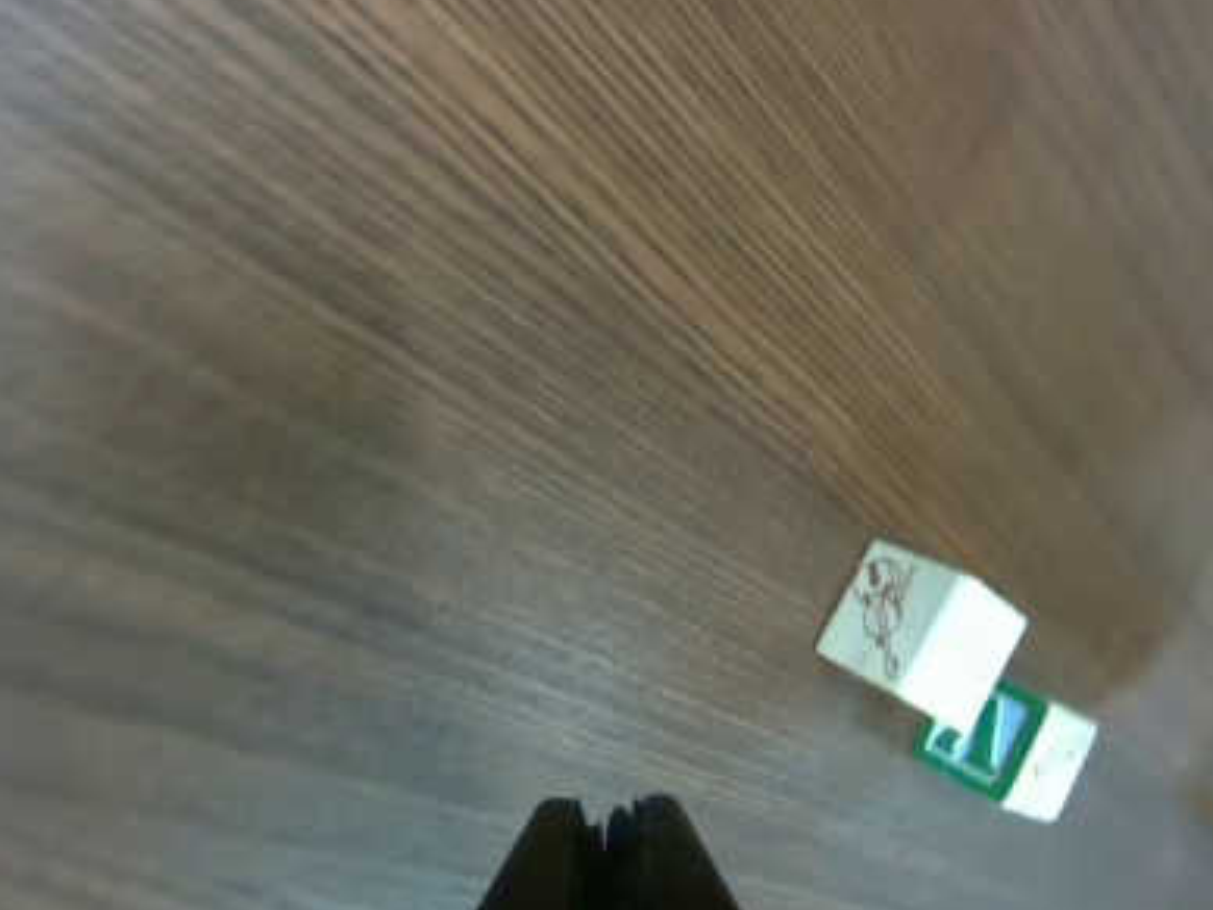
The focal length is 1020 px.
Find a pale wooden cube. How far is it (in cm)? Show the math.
Position in the image: (920, 633)
Edge pixels: (848, 592), (1000, 671)
Size in pixels = √((1000 - 848)² + (671 - 592)²) = 171 px
Physical size ≈ 3.7 cm
Distance = focal length × physical size / size in pixels = 1020 × 3.7 / 171 = 22.1 cm
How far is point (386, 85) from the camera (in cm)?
14.8
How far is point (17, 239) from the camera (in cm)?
12.7
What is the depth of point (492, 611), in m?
0.183
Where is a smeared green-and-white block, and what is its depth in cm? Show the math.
Position in the image: (1011, 758)
Edge pixels: (981, 792), (1033, 696)
Size in pixels = √((1033 - 981)² + (792 - 696)²) = 109 px
Physical size ≈ 2.8 cm
Distance = focal length × physical size / size in pixels = 1020 × 2.8 / 109 = 26.2 cm
